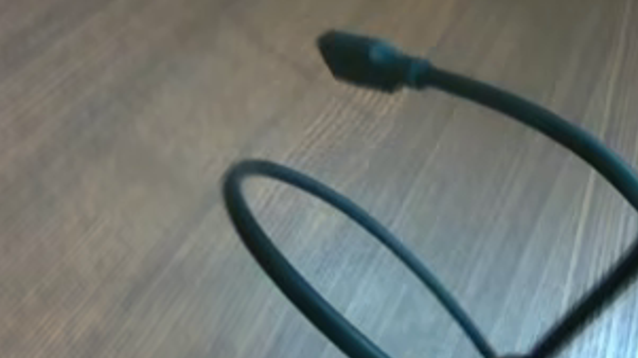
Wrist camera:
Relative to the camera, the spot at pixel column 560, row 202 is deeper than the spot at pixel column 96, row 318 by 5 inches.
Relative to the camera, the spot at pixel column 391, row 227 is deeper than the spot at pixel column 75, row 231 by 2 inches.
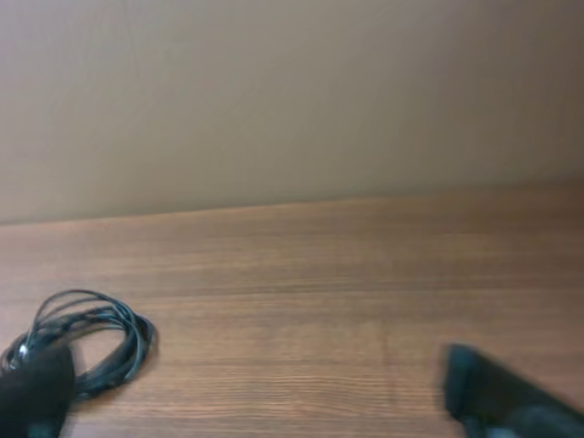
Relative to the camera, the spot at pixel column 134, row 65 is deeper than the spot at pixel column 74, row 286 by 3 inches.
Relative to the camera, the spot at pixel column 259, row 159 is deeper than the spot at pixel column 394, row 295 by 8 inches.
